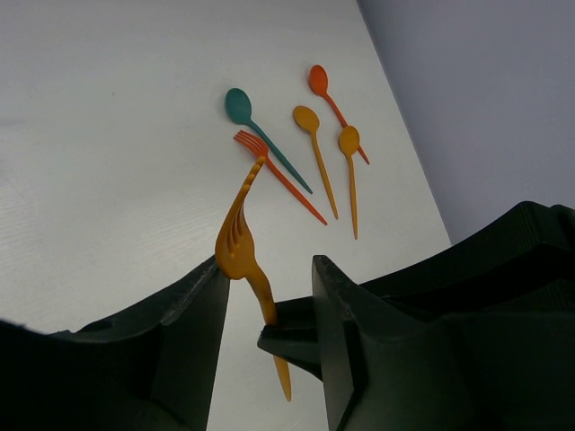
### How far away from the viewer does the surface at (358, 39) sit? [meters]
0.622

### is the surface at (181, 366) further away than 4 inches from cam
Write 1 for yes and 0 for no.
0

